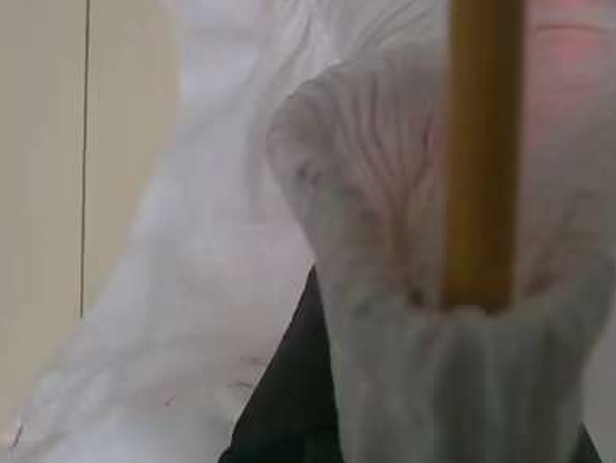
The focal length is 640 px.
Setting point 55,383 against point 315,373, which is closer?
point 315,373

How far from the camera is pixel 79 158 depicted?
26.8 centimetres

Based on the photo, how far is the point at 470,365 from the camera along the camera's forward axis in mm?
65

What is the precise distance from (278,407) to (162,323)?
14.6 cm

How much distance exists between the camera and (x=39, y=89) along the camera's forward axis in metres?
0.29

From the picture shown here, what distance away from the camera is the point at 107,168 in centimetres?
25.7

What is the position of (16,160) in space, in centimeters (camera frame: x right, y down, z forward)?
(-13.1, -3.2, 29.0)

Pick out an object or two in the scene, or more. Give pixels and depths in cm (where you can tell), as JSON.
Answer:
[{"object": "wire", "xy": [486, 83]}, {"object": "bunched waistband", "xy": [458, 371], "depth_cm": 6.4}]

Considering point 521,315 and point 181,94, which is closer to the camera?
point 521,315

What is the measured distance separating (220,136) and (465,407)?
15.5 cm

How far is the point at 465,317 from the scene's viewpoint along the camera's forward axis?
0.07 metres

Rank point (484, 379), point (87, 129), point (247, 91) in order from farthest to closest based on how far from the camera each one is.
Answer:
point (87, 129), point (247, 91), point (484, 379)

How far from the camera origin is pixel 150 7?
25.3cm

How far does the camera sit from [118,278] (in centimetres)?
23.2

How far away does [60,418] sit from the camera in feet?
0.73

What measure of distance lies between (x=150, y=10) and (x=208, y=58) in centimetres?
5.7

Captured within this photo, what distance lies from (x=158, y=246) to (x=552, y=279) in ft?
0.53

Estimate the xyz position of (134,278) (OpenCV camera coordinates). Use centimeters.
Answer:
(-5.9, 1.6, 22.0)
